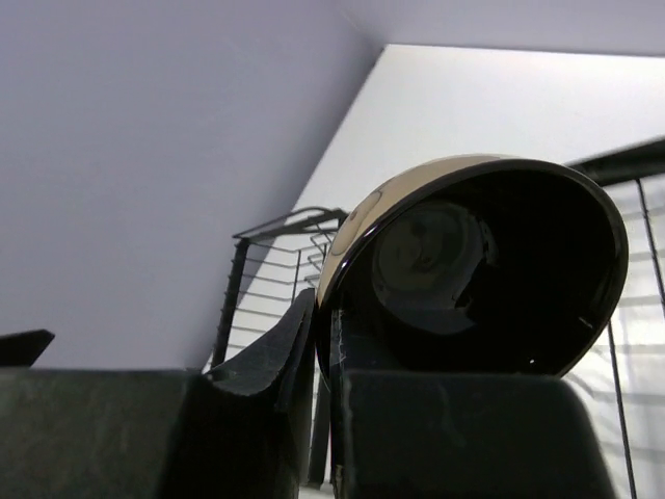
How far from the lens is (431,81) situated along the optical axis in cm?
57.8

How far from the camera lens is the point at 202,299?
75.4 centimetres

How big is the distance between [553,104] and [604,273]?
0.355 m

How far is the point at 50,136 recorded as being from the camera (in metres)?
0.541

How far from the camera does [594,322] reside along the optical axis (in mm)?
148

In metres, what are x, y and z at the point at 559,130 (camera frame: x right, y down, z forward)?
(0.224, -0.120, 0.415)

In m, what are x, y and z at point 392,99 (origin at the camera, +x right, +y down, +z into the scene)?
(0.079, -0.229, 0.630)

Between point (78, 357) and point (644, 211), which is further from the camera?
point (78, 357)

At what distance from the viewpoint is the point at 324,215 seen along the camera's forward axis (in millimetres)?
438

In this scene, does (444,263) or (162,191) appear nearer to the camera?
(444,263)

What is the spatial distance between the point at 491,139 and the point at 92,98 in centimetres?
52.3

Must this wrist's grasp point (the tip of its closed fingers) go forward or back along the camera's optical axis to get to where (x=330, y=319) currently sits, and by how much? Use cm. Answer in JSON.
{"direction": "back", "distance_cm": 3.3}

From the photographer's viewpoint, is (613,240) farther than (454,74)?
No

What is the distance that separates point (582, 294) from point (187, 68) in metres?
0.609

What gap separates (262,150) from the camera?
70.2cm

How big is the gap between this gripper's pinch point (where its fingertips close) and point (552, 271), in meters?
0.091

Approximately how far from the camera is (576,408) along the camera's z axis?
0.106ft

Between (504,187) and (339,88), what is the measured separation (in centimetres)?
63.9

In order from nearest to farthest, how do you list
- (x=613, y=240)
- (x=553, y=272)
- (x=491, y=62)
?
(x=613, y=240), (x=553, y=272), (x=491, y=62)

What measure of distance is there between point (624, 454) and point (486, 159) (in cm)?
29.3

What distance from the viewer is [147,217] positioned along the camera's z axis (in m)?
0.647

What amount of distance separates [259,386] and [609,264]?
0.132 m

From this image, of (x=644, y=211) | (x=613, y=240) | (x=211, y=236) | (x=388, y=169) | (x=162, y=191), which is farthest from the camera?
(x=211, y=236)

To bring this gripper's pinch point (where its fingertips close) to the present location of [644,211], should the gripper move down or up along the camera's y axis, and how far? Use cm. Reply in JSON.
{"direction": "up", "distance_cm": 4.8}

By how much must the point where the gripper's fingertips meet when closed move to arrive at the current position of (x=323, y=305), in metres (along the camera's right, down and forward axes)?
(0.000, -0.001, -0.028)

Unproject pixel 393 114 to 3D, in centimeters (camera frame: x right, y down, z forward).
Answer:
(7.9, -20.0, 61.5)

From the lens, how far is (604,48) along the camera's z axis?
0.396 m
